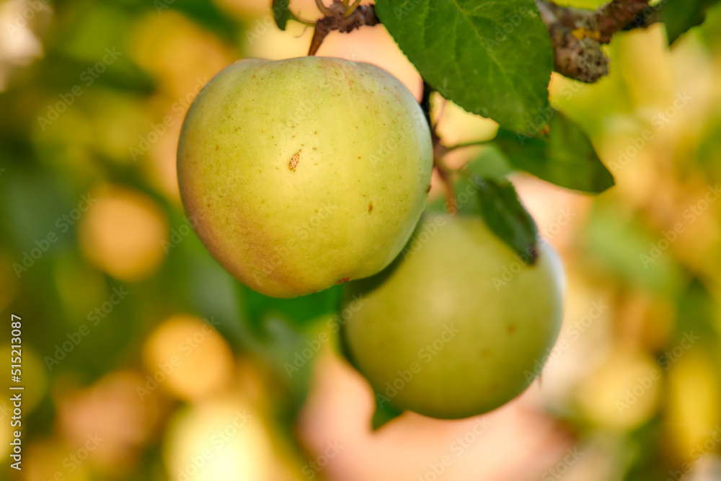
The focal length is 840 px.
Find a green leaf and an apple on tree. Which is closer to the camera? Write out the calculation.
Green leaf: pixel (558, 156), depth ~ 27.9 cm
Apple on tree: pixel (303, 171), depth ~ 22.4 cm
Depths: 22.4 < 27.9
Closer to the camera: apple on tree
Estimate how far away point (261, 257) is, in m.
0.237
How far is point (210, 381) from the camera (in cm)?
40.6
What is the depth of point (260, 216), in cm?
22.8
